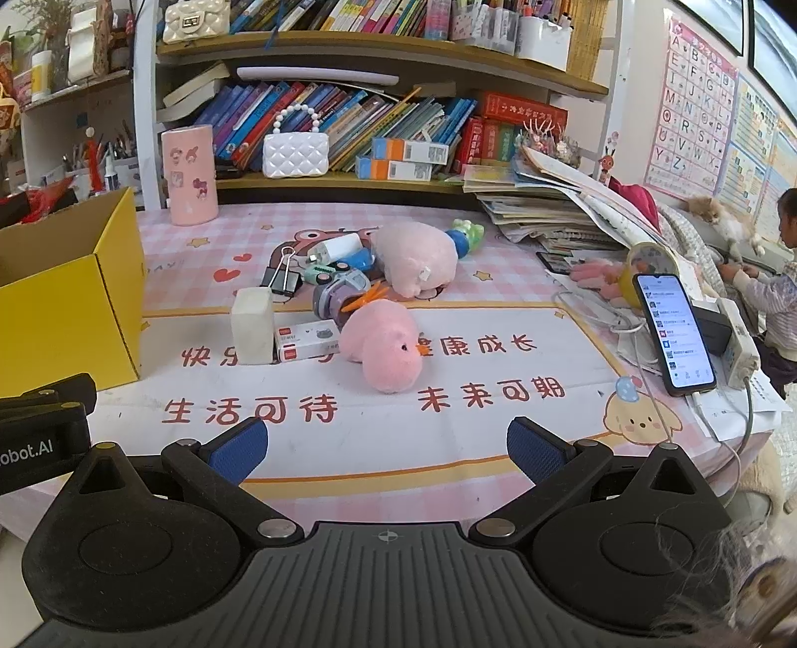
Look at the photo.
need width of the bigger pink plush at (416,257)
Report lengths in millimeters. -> approximately 81 millimeters
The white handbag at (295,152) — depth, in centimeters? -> approximately 59.7 centimeters
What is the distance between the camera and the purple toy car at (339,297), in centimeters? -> approximately 32.6 centimeters
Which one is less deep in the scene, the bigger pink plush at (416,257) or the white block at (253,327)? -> the white block
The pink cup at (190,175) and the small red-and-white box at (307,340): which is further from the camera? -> the pink cup
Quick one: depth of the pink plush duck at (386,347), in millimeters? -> approximately 266 millimeters
